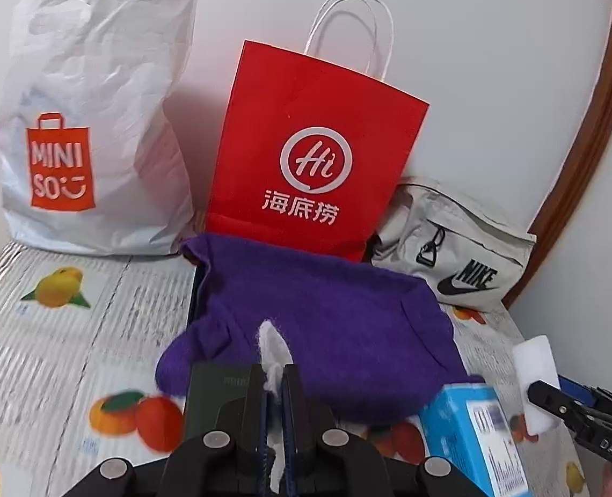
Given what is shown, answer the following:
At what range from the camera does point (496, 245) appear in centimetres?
50.6

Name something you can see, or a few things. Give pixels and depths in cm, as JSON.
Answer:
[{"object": "grey Nike pouch", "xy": [454, 250], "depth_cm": 47.7}, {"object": "fruit-print tablecloth", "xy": [36, 358], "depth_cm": 21.3}, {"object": "blue box", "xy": [476, 449], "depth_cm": 23.7}, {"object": "red paper bag", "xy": [310, 148], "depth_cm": 37.2}, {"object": "purple towel", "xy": [320, 315], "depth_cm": 39.4}, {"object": "white Miniso bag", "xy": [95, 132], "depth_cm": 23.8}]

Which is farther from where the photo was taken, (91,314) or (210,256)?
(210,256)

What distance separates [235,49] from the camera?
39.0cm

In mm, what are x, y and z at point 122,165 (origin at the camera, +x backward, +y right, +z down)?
(-264, -165, -82)

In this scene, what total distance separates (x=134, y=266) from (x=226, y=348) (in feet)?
0.514

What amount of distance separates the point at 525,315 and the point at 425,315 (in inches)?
18.22

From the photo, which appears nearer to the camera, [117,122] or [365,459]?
[365,459]

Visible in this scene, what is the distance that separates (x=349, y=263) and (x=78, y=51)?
40.8 cm

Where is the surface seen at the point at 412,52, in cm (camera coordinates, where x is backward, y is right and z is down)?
(-43.0, 17.0, -30.7)

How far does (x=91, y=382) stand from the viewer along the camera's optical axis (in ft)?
0.732

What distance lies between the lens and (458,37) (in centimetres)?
41.8

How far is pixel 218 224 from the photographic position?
418mm

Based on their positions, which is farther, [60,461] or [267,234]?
[267,234]

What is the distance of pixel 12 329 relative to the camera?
0.221 meters

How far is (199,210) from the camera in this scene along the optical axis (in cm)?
43.3

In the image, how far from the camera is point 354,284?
459 mm

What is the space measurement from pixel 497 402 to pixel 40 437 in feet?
1.470
